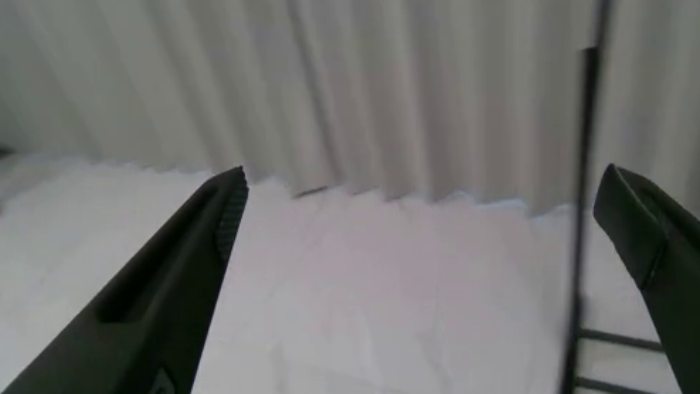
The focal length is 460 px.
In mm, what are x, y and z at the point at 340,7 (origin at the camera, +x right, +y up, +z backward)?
(-25, 581, -1418)

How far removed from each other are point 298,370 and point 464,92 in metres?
0.959

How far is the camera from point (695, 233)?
0.528ft

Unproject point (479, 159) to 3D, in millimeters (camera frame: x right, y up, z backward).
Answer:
(446, 126, -1549)

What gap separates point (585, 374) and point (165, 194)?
1.805 metres

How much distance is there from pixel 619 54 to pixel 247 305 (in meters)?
1.310

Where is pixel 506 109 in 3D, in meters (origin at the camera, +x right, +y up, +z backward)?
(0.498, 0.274, -1.423)

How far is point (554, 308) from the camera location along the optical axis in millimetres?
1216

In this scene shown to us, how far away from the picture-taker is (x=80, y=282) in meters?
1.745

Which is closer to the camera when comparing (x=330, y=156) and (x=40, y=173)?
(x=330, y=156)

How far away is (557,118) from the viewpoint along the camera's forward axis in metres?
1.358

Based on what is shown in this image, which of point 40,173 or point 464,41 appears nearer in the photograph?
point 464,41

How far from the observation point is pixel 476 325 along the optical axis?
4.018ft

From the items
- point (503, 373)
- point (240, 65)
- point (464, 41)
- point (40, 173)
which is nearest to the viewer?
point (503, 373)

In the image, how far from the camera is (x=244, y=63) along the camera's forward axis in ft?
5.483

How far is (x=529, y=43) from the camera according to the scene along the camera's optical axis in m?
1.248

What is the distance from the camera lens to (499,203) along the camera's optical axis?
5.314ft

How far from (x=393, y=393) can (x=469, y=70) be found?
0.944 metres

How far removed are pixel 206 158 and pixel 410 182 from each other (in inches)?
38.42

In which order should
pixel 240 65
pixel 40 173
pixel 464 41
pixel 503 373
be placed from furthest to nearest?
pixel 40 173 > pixel 240 65 > pixel 464 41 > pixel 503 373

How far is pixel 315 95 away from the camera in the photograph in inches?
66.06

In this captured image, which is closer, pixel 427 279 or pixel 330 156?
pixel 427 279

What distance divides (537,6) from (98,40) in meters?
1.766
